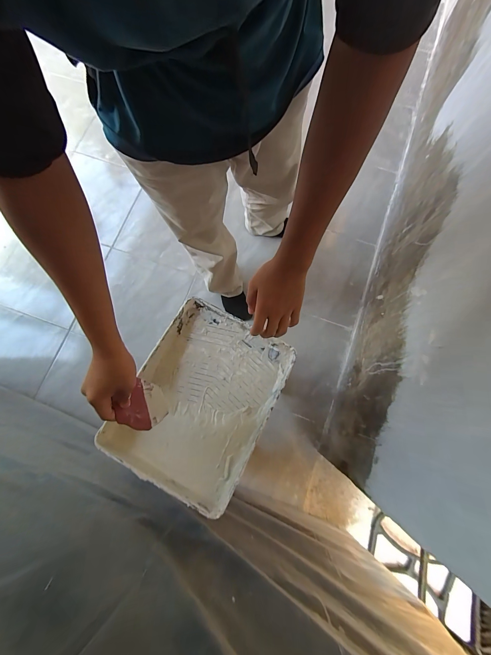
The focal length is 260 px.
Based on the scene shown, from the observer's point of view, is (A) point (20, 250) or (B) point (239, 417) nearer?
(B) point (239, 417)

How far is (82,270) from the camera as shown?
33.4cm

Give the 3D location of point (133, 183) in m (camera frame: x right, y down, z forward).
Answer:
(-0.508, -0.658, 1.206)

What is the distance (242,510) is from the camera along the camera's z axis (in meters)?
0.693

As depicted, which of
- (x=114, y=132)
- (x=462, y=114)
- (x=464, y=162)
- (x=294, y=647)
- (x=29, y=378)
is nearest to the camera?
(x=294, y=647)

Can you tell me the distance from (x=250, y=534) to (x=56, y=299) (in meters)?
1.103

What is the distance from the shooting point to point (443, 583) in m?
0.890

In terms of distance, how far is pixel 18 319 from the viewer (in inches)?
43.35

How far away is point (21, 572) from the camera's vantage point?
0.907 feet

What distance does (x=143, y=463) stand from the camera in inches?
19.58

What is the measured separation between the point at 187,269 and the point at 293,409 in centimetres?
71.0

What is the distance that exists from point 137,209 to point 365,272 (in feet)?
3.437

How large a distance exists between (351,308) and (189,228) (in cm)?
75.4

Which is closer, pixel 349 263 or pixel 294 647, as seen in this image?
pixel 294 647

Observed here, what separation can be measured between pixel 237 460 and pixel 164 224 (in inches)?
41.18

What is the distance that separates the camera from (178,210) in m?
0.555

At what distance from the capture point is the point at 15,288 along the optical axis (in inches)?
43.24

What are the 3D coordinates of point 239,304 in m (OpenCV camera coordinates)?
(-0.025, -0.094, 1.060)

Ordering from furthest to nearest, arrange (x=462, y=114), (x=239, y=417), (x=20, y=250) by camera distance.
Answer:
(x=20, y=250)
(x=462, y=114)
(x=239, y=417)

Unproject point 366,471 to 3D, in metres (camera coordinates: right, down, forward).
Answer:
(0.280, 0.334, 0.614)

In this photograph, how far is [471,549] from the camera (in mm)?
321

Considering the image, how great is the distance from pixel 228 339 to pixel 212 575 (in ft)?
1.307

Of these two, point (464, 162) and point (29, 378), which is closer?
point (464, 162)
